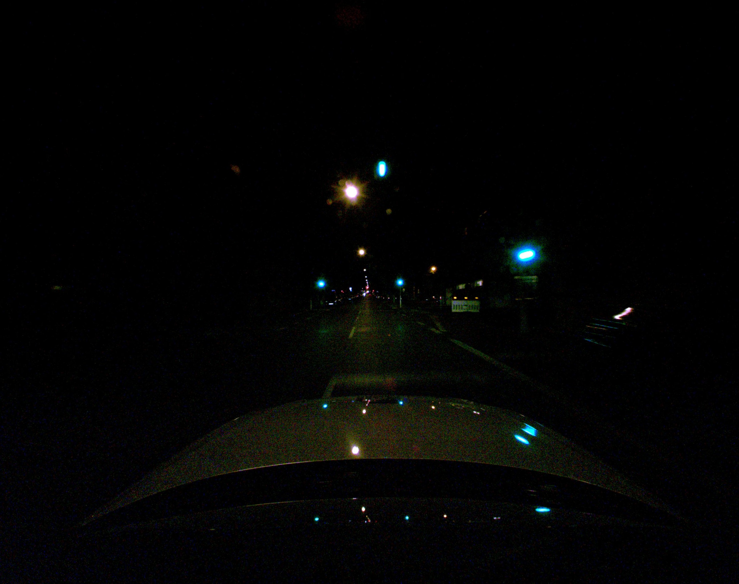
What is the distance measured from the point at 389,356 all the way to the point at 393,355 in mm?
199

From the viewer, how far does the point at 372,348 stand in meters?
7.80

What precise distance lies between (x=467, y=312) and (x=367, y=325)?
33.9ft

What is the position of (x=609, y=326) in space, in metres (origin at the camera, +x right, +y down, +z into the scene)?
(2.67, 0.40, 3.13)

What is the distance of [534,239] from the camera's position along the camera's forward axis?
9.38 meters

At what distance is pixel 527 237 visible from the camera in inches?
364

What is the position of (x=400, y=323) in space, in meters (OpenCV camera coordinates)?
(1.35, 1.70, 14.32)

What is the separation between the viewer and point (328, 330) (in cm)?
1219

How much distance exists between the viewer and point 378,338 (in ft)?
30.9

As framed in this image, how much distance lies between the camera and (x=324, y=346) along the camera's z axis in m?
8.30

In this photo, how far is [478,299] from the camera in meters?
25.1

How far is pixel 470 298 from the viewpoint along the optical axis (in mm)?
27166

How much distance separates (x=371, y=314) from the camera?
2178 cm

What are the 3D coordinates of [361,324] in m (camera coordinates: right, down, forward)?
(-0.66, 1.72, 14.07)

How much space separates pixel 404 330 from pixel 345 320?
571cm
